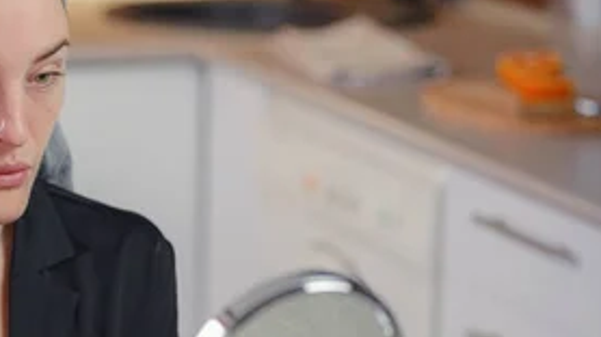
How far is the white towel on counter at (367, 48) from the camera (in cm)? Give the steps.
Edges: (269, 40), (445, 69)
Actual size ≈ 32.2 cm
Size in pixels = √((445 - 269)² + (69 - 40)²) = 178 px
Focal length ≈ 2220 px
Distance from the camera = focal length · actual size / size in pixels = 2220 · 32.2 / 178 = 401.6 cm
